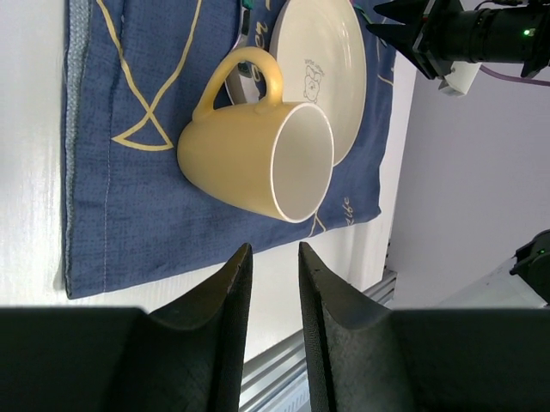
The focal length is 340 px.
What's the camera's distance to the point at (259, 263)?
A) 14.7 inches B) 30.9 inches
A)
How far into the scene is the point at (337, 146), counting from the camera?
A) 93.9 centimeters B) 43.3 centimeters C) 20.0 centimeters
B)
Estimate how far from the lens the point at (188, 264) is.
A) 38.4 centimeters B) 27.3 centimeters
B)
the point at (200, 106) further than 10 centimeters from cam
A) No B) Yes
B)
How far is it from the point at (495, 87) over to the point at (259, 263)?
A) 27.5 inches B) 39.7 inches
A)
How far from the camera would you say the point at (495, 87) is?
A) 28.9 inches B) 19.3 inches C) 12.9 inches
A)
